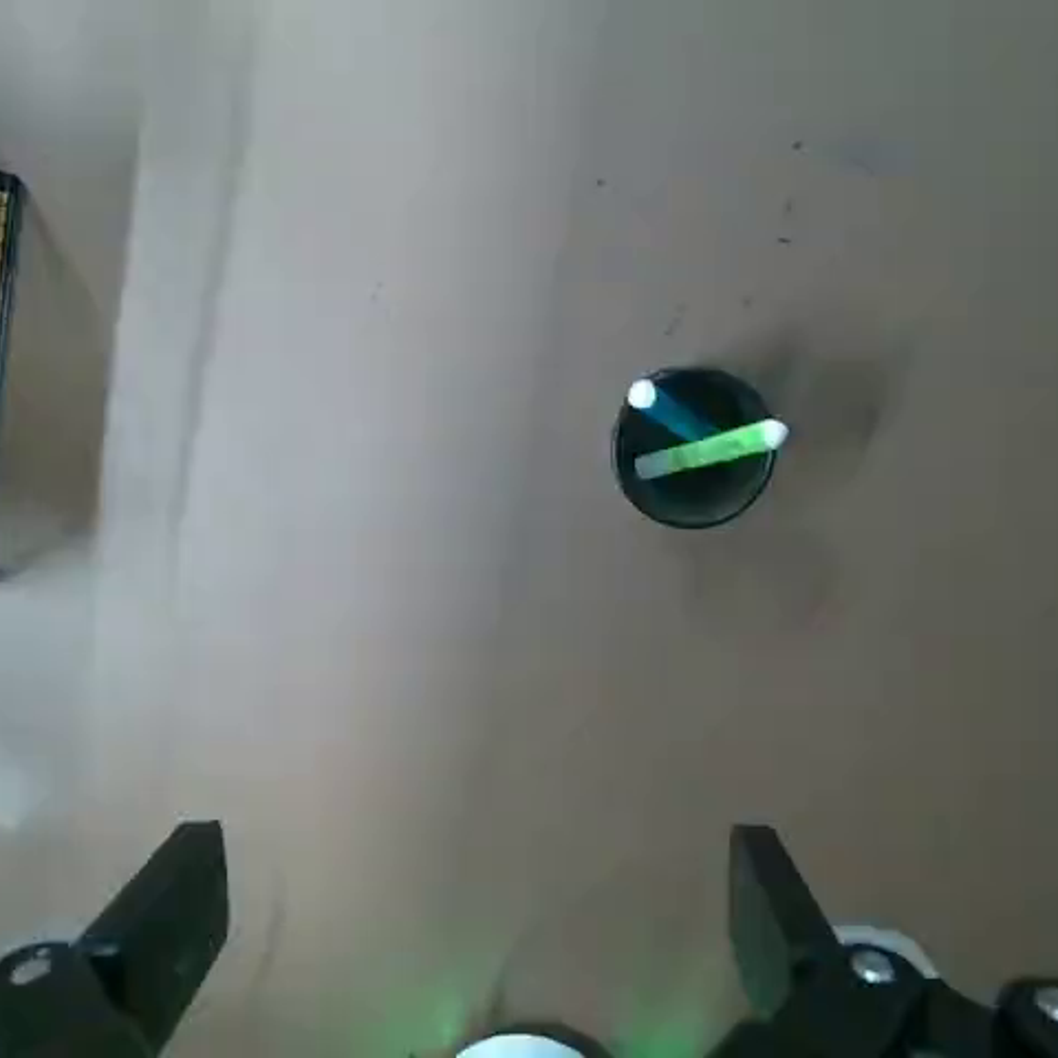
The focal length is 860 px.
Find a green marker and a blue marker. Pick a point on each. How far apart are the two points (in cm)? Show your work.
Green marker: at (754, 439), depth ≈ 45.4 cm
Blue marker: at (646, 397), depth ≈ 44.9 cm
Offset in the image plane ≈ 6.2 cm
Depth offset = 45.4 − 44.9 = 0.5 cm
Distance = √(offset in the image plane² + depth offset²) = √(6.2² + 0.5²) = 6.2 cm
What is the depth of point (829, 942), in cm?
10.3
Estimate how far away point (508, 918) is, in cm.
65.8
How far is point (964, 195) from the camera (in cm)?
51.7
